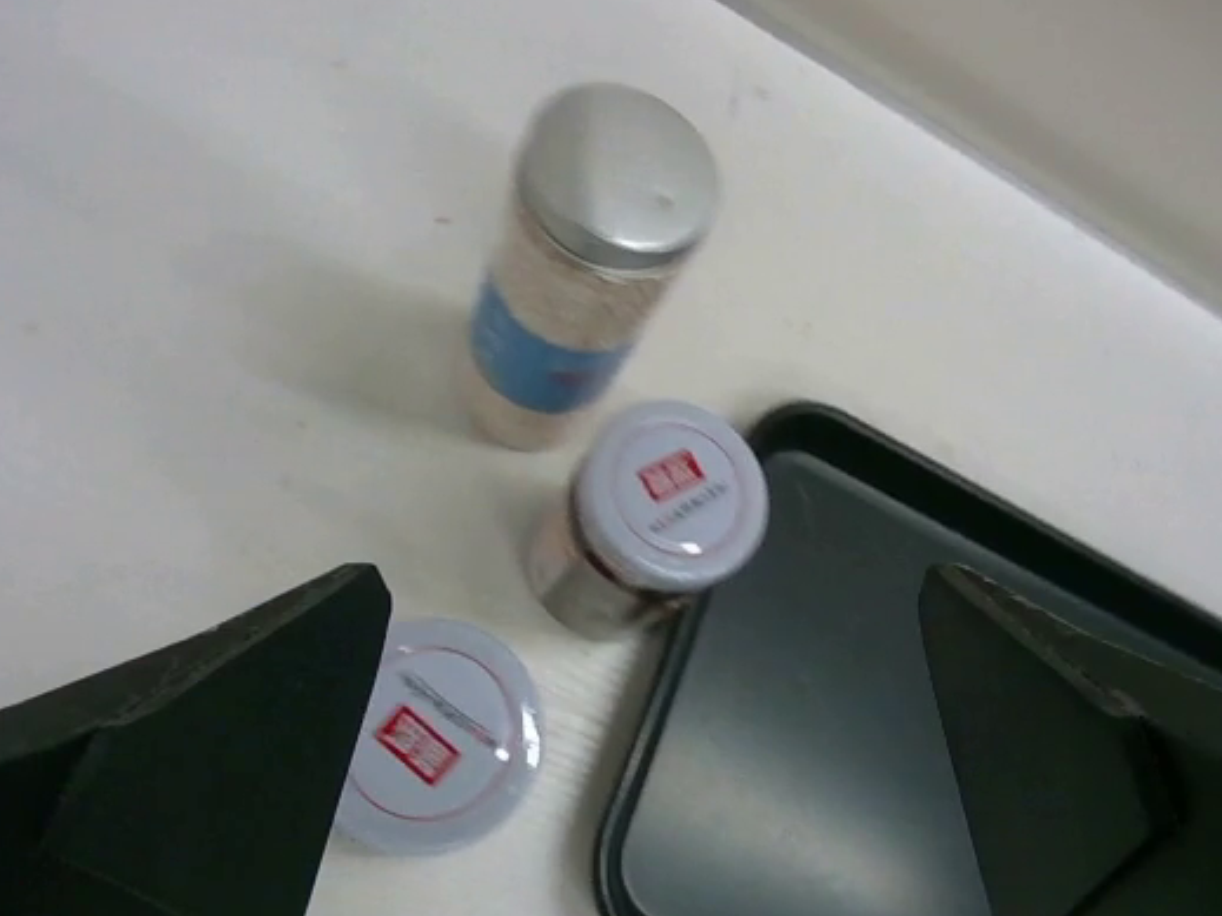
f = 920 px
In this image, the depth of the tray is roughly 0.356 m.
Measured from the camera, the silver cap seen at 615,170 is 0.253 m away.
Width-wise, the silver cap seen at 615,170 comes in at 0.056 m.
In the real scene, the silver cap seen at 615,170 and the tray seen at 787,872 are separated by 0.266 m, point to point.
